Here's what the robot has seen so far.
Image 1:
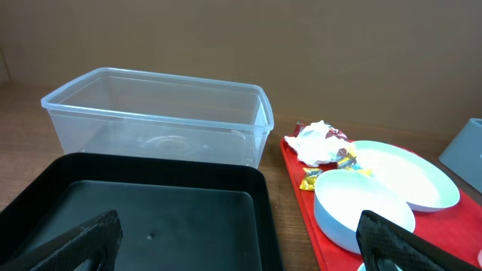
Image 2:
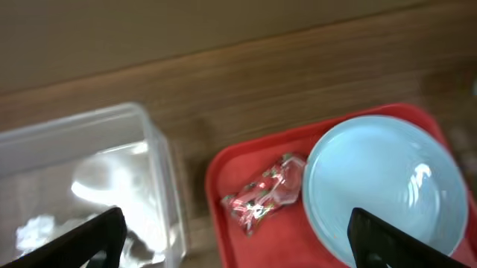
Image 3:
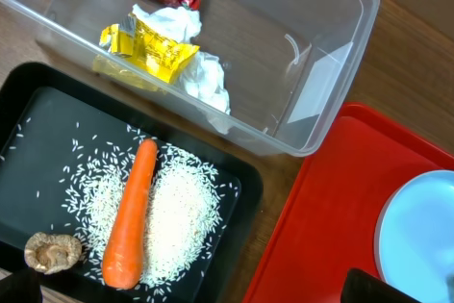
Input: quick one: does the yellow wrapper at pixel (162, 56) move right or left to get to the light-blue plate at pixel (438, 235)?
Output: right
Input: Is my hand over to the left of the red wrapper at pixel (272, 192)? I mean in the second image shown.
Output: yep
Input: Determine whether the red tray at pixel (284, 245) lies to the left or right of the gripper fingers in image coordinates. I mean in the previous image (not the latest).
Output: right
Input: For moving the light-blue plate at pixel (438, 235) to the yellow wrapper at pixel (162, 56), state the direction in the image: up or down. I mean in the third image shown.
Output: up
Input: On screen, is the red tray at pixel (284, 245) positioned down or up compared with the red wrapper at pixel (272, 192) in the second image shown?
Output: down
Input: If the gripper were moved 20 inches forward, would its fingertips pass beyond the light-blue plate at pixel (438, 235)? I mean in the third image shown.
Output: yep
